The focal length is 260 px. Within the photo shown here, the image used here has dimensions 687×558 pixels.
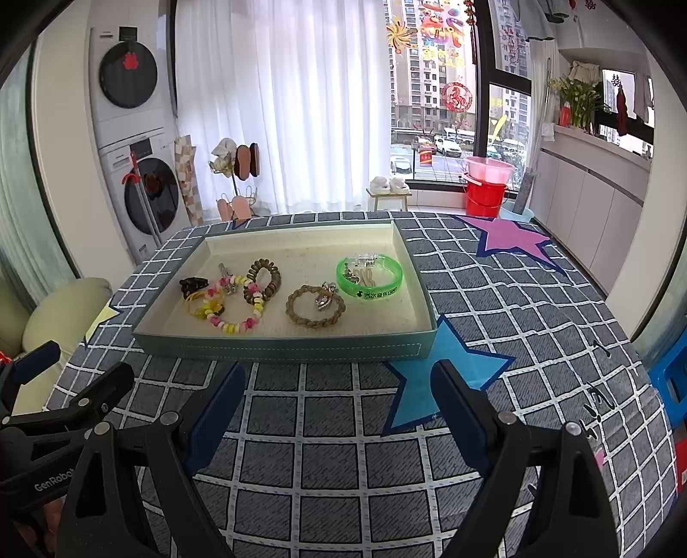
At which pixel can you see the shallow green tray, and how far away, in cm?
[279, 344], 20.1 cm

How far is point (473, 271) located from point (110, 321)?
0.502 metres

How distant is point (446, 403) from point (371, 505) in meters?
0.100

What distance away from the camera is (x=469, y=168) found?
1545 millimetres

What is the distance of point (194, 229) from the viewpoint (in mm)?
479

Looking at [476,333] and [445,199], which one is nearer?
[476,333]

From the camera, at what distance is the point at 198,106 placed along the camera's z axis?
1.430 m

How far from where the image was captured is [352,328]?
24.5 centimetres

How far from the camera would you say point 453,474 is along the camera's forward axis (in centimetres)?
13.3

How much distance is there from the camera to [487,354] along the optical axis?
0.681 ft

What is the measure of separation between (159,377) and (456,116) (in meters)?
2.200

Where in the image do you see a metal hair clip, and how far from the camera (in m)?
(224, 271), 0.320 m

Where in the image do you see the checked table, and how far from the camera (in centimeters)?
(344, 429), 17.0 centimeters

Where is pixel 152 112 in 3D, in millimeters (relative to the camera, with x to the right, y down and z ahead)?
(-1174, -1155, 1071)

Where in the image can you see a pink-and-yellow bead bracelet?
(228, 328)

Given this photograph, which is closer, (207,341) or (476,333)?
(207,341)

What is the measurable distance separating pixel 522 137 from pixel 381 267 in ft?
7.287

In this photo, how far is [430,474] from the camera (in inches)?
5.38

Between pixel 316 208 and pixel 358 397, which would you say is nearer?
pixel 358 397

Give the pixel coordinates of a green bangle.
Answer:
(369, 284)

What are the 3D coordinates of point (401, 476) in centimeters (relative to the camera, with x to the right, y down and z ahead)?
(4.3, 12.0, 13.9)

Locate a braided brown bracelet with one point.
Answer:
[316,306]

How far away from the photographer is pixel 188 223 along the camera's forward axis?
1.681 meters
